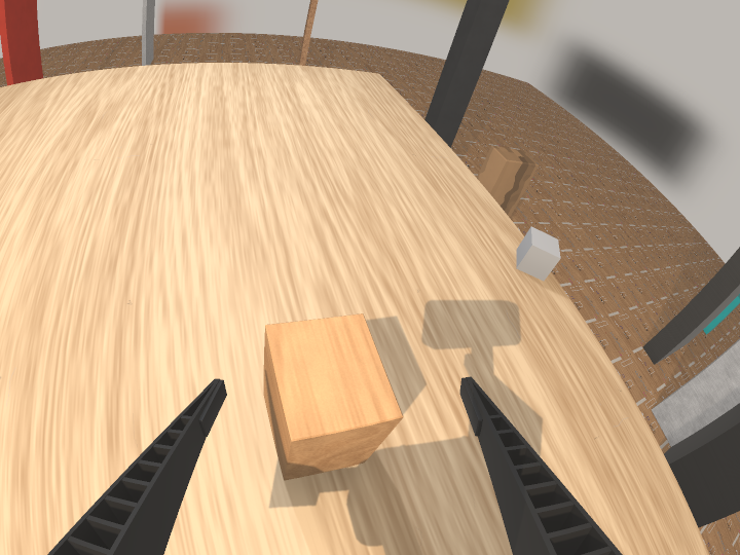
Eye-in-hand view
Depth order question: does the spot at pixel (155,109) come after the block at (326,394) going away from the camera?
Yep

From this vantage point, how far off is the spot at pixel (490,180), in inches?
About 52.9 inches

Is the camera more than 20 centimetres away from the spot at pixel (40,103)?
Yep

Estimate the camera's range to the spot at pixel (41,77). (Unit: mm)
About 1207 millimetres

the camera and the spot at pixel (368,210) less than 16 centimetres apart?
Nope

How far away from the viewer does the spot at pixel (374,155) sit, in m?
About 0.458 metres

